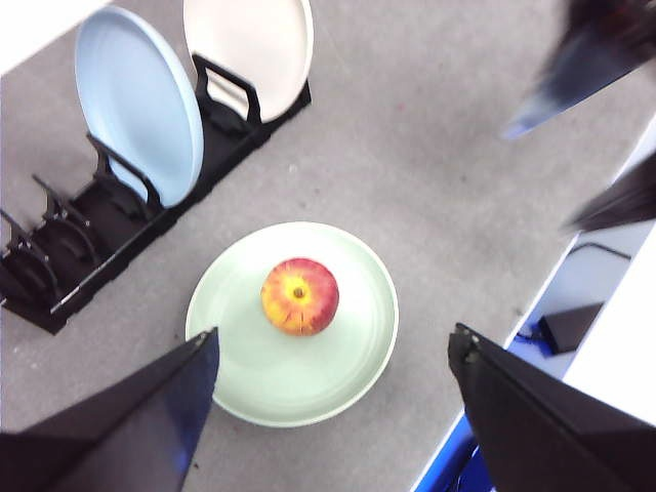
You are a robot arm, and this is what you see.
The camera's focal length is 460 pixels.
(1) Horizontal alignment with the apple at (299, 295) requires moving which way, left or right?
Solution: left
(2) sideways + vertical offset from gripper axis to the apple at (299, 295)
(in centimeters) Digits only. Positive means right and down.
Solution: [-3.1, 11.1]
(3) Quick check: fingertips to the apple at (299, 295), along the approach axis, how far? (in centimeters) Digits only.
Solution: 25.1
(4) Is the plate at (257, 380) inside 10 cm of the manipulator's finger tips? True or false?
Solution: False.
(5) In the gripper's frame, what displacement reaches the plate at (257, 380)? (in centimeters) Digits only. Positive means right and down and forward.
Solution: [-7.2, 19.7, 24.7]
